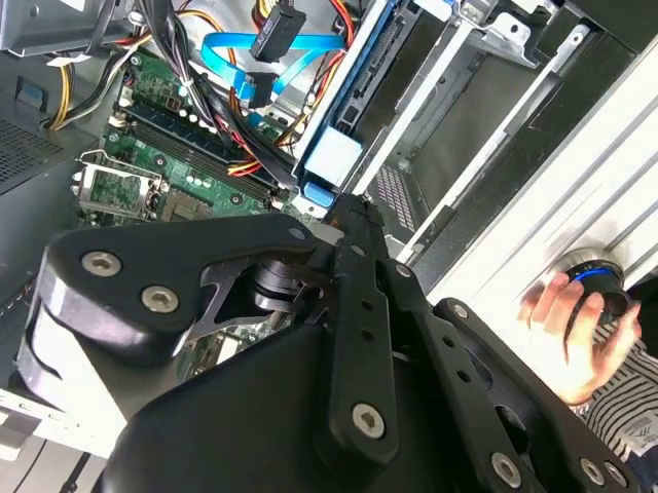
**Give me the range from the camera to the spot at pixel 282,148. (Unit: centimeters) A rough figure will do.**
30 centimeters

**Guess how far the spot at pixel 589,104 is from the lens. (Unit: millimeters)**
179 millimeters

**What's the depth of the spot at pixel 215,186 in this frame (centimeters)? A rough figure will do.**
38 centimeters

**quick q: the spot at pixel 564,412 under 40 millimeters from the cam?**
no

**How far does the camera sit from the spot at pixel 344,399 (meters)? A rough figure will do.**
0.06 meters

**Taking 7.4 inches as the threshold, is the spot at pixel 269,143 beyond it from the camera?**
yes

